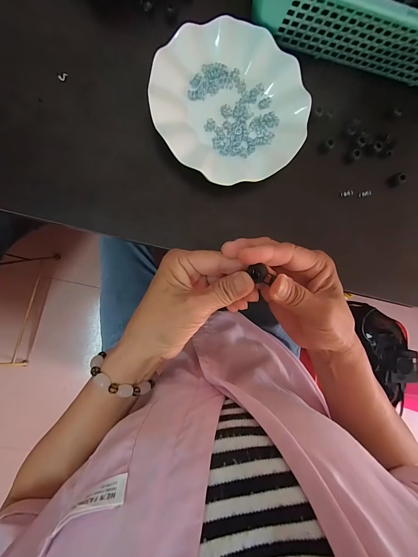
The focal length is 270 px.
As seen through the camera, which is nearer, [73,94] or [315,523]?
[315,523]

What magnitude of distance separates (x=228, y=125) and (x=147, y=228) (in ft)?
0.518

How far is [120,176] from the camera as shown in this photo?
30.8cm

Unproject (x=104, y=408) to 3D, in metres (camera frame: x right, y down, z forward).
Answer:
(-0.093, 0.116, 0.242)

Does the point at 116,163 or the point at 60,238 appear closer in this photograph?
the point at 116,163

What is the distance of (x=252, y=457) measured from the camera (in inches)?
6.56

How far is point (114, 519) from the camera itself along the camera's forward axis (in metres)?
0.149

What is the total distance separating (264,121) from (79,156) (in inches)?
8.68

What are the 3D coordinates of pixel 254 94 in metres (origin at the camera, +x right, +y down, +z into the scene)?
(0.056, -0.225, 0.332)

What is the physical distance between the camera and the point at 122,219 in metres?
0.306

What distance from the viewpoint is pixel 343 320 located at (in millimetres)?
229

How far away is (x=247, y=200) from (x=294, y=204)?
0.212ft

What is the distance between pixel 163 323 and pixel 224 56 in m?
0.324

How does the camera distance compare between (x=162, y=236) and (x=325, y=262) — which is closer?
(x=325, y=262)

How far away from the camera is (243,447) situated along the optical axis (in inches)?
6.76

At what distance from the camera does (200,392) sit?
0.229m

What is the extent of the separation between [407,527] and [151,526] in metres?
0.142

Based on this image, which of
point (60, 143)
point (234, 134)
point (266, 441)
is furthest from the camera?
point (234, 134)

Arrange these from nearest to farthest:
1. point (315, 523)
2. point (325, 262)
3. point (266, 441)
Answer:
point (315, 523), point (266, 441), point (325, 262)

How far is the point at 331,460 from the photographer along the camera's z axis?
0.169 metres

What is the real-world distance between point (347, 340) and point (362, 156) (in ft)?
0.862

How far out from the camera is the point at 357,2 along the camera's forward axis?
26.8 centimetres

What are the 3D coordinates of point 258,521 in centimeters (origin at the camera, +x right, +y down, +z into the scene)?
(2.7, 13.4, 15.0)
